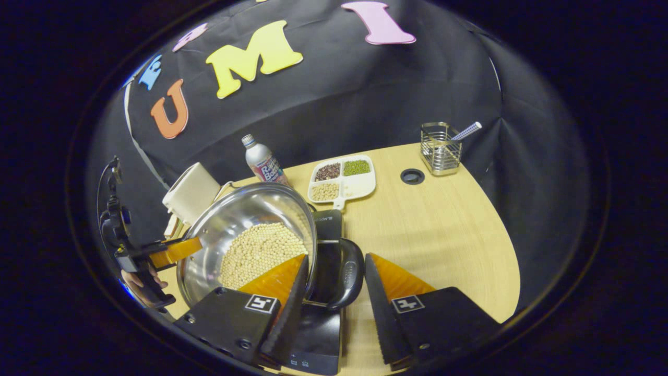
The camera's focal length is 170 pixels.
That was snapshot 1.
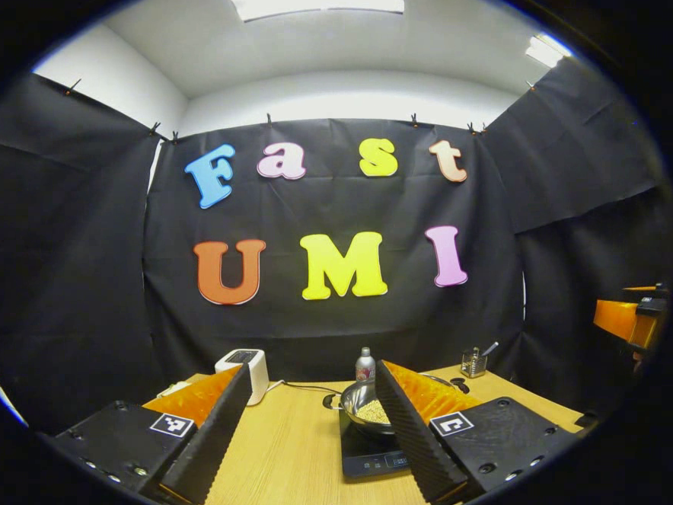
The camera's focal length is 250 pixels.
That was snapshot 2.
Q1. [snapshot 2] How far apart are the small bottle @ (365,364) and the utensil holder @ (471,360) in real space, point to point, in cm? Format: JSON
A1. {"value_cm": 41.8}

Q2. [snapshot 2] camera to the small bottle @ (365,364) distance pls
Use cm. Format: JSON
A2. {"value_cm": 61.9}

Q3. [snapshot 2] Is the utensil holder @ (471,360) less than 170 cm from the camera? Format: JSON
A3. {"value": true}

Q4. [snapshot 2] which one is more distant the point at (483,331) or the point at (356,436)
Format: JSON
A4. {"value": "point at (483,331)"}

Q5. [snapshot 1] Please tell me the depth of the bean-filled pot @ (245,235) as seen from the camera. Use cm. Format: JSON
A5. {"value_cm": 25.4}

